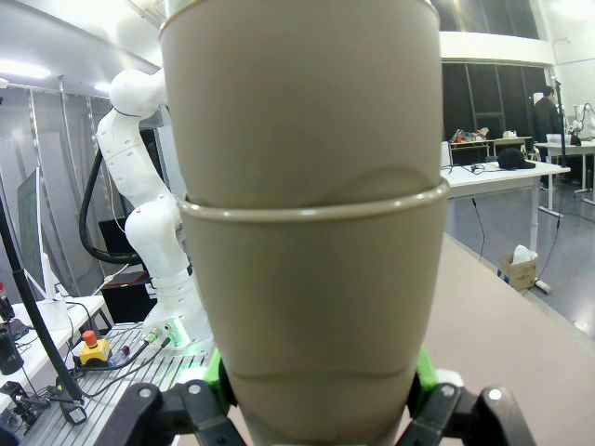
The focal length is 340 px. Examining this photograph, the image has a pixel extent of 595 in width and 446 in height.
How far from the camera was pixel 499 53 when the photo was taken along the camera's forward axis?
5.028 metres

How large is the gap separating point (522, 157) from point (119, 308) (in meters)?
2.993

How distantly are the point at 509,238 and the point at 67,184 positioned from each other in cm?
515.4

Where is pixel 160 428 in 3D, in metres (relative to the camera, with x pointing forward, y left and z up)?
(0.086, 0.043, -0.061)

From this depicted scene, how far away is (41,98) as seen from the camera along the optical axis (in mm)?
2843

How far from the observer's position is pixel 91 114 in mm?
3983

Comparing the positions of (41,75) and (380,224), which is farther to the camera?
(41,75)

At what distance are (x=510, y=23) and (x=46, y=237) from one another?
8.495 m

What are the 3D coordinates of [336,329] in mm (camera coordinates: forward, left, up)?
(75, -9, -22)

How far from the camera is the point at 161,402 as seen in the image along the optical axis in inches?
3.50

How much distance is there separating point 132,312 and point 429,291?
254.8 centimetres

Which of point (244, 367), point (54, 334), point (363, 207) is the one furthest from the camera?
point (54, 334)

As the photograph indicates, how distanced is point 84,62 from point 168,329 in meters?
3.498

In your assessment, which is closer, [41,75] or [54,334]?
[54,334]

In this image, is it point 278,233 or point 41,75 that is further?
point 41,75

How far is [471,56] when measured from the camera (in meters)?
5.177

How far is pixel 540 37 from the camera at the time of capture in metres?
4.619

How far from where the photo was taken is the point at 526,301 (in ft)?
1.685

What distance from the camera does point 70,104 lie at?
3.482 meters

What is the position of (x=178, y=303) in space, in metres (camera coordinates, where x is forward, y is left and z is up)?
(0.829, 0.314, -0.180)

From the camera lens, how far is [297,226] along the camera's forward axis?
0.066m

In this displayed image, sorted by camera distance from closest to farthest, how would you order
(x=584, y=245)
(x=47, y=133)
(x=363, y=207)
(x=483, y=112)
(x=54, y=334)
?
(x=363, y=207) → (x=54, y=334) → (x=584, y=245) → (x=47, y=133) → (x=483, y=112)

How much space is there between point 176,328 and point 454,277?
701 mm
